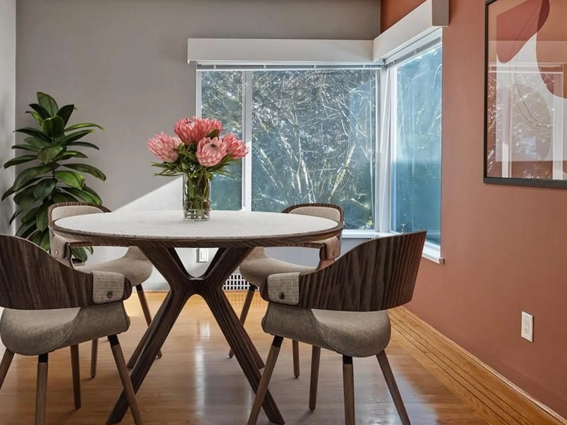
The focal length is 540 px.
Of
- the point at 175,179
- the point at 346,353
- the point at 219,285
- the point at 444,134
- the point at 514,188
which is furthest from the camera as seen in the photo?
the point at 175,179

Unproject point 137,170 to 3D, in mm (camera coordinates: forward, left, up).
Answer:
(4529, 1269, 363)

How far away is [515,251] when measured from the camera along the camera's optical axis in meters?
2.80

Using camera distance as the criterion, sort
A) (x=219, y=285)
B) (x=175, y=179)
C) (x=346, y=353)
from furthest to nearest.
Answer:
1. (x=175, y=179)
2. (x=219, y=285)
3. (x=346, y=353)

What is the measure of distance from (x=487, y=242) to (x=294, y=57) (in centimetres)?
229

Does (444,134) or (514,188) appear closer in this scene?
(514,188)

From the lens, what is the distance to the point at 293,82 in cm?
471

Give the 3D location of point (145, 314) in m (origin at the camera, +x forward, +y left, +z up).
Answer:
(3.30, 0.86, -0.63)

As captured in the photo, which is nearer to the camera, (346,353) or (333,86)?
(346,353)

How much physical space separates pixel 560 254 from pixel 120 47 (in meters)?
3.55

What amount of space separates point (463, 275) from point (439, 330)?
53 cm

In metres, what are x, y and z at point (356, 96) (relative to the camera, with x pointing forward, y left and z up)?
(4.75, -0.61, 1.02)

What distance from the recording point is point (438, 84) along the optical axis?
3743 mm

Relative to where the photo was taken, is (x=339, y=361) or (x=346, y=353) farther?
(x=339, y=361)

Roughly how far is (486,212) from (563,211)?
0.64 m

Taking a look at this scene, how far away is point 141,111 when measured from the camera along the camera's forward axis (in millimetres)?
4487

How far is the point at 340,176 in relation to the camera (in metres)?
4.80

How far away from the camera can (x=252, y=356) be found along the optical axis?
240 centimetres

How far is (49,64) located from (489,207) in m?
3.54

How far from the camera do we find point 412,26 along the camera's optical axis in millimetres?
3769

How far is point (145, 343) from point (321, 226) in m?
0.91

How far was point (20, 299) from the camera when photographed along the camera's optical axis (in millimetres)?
1742

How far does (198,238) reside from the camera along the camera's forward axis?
1.88 m
